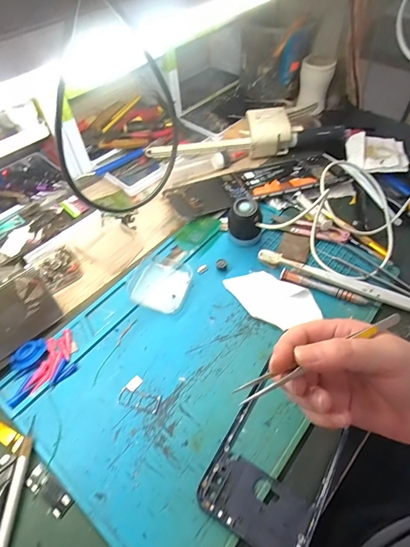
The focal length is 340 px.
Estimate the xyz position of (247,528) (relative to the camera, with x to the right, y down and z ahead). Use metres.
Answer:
(0.032, 0.188, 0.248)

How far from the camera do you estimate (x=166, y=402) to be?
0.31 m

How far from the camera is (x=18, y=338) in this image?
0.34 m

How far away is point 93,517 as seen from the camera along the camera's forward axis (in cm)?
25.9

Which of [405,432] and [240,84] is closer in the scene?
[405,432]

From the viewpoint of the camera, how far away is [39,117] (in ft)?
1.45

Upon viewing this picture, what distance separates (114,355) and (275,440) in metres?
0.17

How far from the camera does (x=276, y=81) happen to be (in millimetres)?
591

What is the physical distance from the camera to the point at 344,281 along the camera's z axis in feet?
1.23

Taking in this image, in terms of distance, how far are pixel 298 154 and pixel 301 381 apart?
0.41 meters

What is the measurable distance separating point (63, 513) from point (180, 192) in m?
0.38

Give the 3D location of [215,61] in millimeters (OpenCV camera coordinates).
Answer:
(22, -448, 712)

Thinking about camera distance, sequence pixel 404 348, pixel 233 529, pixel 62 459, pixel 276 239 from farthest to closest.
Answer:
1. pixel 276 239
2. pixel 62 459
3. pixel 233 529
4. pixel 404 348

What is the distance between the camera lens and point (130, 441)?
292mm

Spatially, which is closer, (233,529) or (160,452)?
(233,529)

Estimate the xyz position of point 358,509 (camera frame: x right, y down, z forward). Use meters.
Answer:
(0.204, 0.314, 0.447)

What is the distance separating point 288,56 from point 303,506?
625 mm

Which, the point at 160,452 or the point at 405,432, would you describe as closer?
the point at 405,432

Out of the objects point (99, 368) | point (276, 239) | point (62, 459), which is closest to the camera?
point (62, 459)

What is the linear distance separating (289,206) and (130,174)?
9.98 inches

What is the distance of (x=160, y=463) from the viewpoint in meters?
0.28

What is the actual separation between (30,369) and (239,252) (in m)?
0.26

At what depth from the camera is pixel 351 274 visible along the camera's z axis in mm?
385
